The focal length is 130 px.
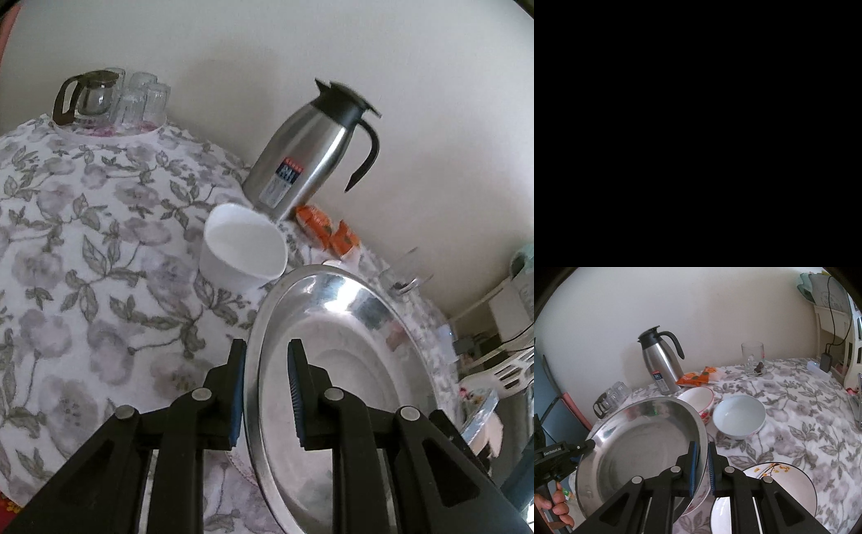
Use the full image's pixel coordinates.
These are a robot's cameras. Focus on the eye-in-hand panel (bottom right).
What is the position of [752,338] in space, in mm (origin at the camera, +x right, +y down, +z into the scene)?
(232, -324, 455)

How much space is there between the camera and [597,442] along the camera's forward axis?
0.583 feet

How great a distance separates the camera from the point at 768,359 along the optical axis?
0.493m

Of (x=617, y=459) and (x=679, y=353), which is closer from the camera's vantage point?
(x=617, y=459)

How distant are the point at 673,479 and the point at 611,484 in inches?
6.71

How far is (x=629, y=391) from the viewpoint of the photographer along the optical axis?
2.153 feet

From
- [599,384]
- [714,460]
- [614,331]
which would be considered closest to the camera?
[714,460]

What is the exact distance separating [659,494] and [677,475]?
0.020 m

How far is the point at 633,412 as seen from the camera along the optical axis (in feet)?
0.701

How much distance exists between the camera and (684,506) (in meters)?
0.083

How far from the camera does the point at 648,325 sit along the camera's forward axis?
1.515ft

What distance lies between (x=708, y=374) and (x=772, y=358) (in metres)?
0.340

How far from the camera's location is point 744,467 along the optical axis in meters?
0.220

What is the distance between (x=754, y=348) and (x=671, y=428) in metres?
0.355

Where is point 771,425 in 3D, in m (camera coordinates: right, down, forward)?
(0.168, 0.032, 0.262)

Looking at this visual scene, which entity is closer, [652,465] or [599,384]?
[652,465]

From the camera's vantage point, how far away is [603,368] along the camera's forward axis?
63.4 centimetres
